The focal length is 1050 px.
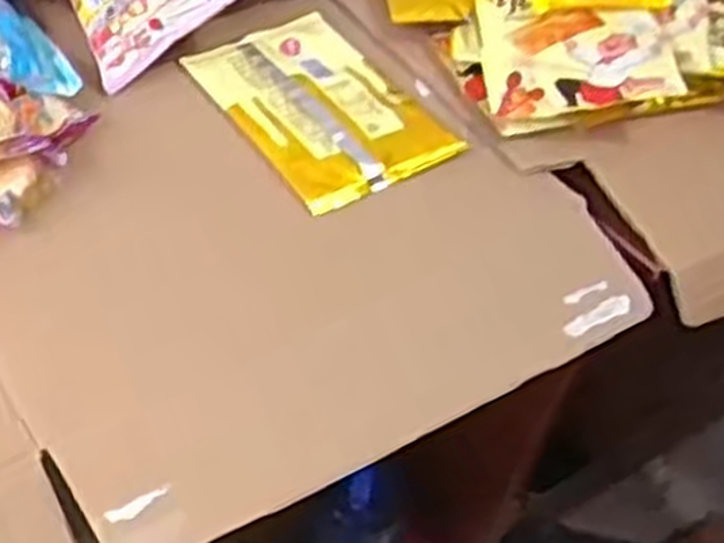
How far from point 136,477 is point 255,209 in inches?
6.89

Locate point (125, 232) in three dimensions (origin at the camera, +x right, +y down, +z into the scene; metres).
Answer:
(-0.128, -0.021, 0.553)

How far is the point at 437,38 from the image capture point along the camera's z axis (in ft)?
2.238

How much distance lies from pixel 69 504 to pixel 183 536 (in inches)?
2.10

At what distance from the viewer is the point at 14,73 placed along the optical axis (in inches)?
22.66

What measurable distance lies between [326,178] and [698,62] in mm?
231

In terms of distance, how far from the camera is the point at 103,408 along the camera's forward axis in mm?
488

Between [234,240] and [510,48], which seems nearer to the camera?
[234,240]

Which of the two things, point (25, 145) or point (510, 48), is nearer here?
point (25, 145)

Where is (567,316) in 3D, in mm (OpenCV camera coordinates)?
(101, 24, 575)

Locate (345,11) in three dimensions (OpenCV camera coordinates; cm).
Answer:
(-1.5, -16.8, 70.0)

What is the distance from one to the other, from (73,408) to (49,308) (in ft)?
0.200

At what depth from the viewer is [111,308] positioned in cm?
52.3

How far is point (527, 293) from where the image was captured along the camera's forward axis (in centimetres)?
57.7

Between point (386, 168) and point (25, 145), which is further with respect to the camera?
point (386, 168)

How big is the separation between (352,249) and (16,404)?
0.660 feet

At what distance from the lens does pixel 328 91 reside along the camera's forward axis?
63.8cm

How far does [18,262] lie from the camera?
0.526m

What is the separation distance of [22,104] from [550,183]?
29.8 centimetres

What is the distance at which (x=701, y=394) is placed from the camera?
113.0 centimetres

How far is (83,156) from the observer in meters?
0.573
